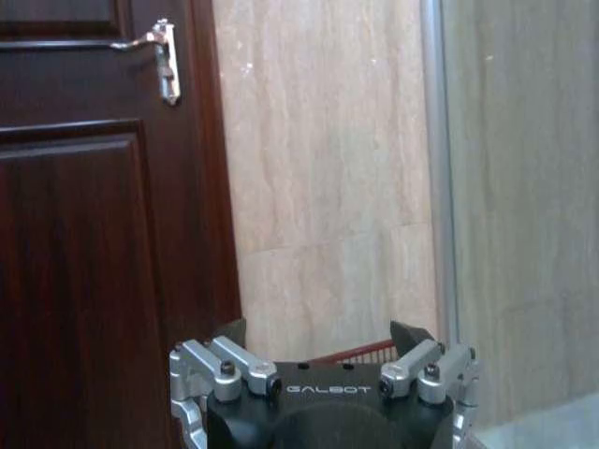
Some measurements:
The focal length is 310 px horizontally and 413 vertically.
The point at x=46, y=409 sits 0.727 meters from the camera.
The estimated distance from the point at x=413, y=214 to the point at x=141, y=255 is 0.681 meters.
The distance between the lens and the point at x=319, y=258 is 0.731 meters.
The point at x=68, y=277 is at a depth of 0.719 meters.
